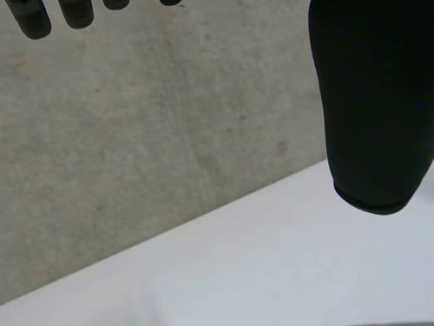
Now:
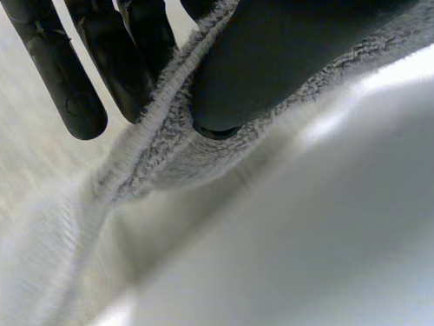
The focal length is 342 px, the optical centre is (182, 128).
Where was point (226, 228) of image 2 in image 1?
[176, 241]
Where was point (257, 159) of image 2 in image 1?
[219, 194]
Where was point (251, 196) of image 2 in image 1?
[203, 222]
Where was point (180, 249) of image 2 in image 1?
[138, 243]
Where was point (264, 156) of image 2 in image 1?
[225, 193]
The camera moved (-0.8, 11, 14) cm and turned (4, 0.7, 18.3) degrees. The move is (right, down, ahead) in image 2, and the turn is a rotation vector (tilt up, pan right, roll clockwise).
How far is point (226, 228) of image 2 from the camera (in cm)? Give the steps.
Same point in image 1: (176, 241)
Lens distortion: small
Corrected for the turn = (176, 241) rotated by (-4, -0.7, -18.3) degrees = (212, 264)
Shift in y = 264 - 228 = 36 px
Pixels from centre = 264 - 128 = 136 px
Depth = (focal length × move down - pixels from centre × move ahead) / shift = (342 × 11 - 136 × 14) / 36 = (3762 - 1904) / 36 = 1858 / 36 = 51.6 cm
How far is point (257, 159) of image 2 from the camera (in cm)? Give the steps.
Same point in image 1: (219, 194)
Lens distortion: small
Corrected for the turn = (219, 194) rotated by (-4, -0.7, -18.3) degrees = (238, 204)
Shift in y = 204 - 159 = 45 px
Pixels from centre = 204 - 128 = 76 px
Depth = (focal length × move down - pixels from centre × move ahead) / shift = (342 × 11 - 76 × 14) / 45 = (3762 - 1064) / 45 = 2698 / 45 = 60.0 cm
